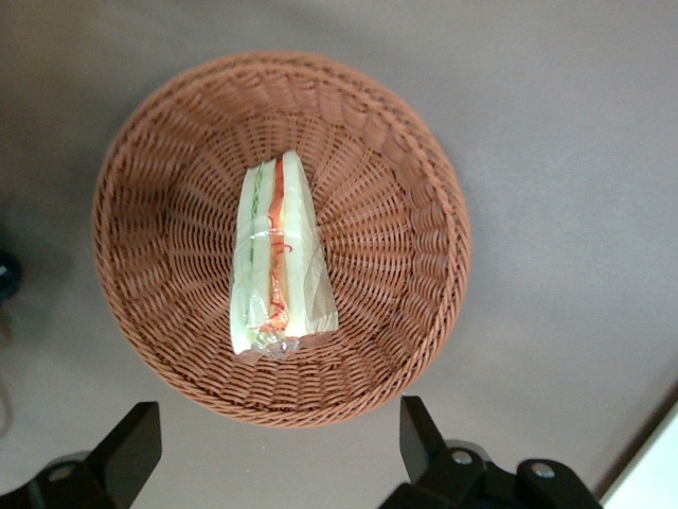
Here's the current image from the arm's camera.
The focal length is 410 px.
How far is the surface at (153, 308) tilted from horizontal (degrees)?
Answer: 57
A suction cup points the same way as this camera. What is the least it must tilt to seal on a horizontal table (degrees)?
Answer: 14
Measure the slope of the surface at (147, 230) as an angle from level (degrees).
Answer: 62
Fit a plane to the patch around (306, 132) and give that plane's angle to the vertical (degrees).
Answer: 83
